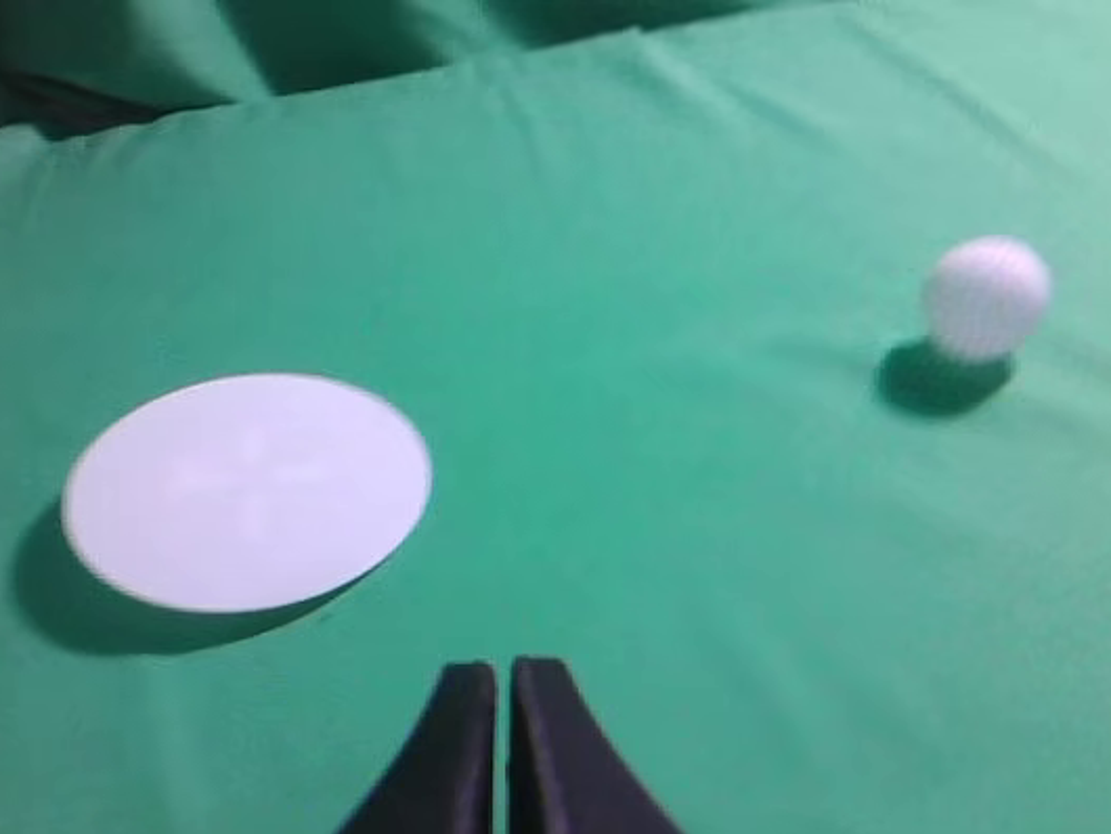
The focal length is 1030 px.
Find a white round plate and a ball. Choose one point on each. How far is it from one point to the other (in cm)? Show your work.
White round plate: pixel (244, 493), depth ≈ 34.7 cm
Ball: pixel (988, 292), depth ≈ 34.6 cm
Difference in the image plane ≈ 25.8 cm
Depth difference = 34.7 - 34.6 = 0.1 cm
Straight-line distance = √(difference in the image plane² + depth difference²) = √(25.8² + 0.1²) = 25.8 cm
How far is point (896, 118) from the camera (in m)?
0.536
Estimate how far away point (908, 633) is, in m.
0.283
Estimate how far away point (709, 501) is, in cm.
33.1
